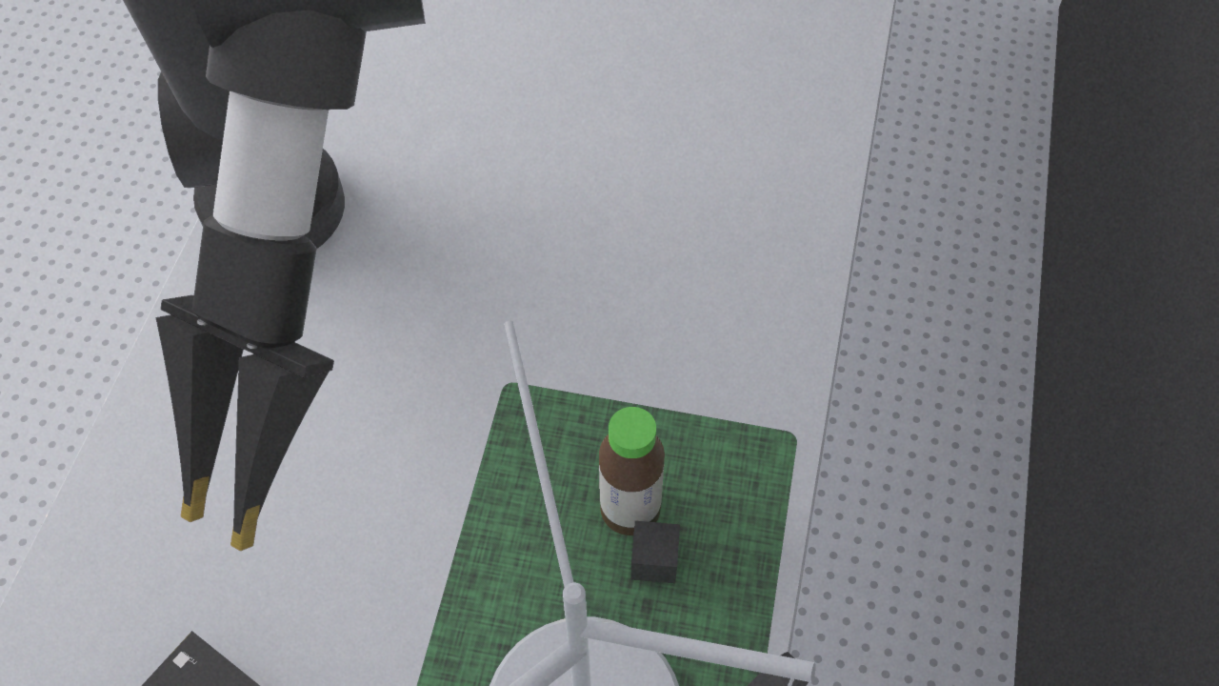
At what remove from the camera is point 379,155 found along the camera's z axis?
3.446 feet

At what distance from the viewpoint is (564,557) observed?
25.22 inches

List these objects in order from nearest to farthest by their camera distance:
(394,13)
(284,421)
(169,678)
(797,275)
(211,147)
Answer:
(394,13) < (284,421) < (169,678) < (211,147) < (797,275)

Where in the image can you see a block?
(655, 552)

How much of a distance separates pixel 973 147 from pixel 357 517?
126.7cm

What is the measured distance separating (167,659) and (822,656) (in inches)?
33.56

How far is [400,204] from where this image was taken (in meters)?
1.023

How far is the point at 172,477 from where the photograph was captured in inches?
35.22

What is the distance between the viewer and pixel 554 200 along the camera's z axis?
1.025m

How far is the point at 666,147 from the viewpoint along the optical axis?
1.054m

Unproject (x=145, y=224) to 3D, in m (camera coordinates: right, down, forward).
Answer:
(-0.664, -0.169, 1.768)

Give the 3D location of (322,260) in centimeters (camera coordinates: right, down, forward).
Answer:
(-23.1, -6.6, 99.4)

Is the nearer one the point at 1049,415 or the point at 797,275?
the point at 797,275

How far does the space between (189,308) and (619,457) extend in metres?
0.286

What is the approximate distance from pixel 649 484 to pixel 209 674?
0.304 metres

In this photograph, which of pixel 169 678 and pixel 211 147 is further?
pixel 211 147

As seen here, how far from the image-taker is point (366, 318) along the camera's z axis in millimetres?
965

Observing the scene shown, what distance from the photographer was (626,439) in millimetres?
772
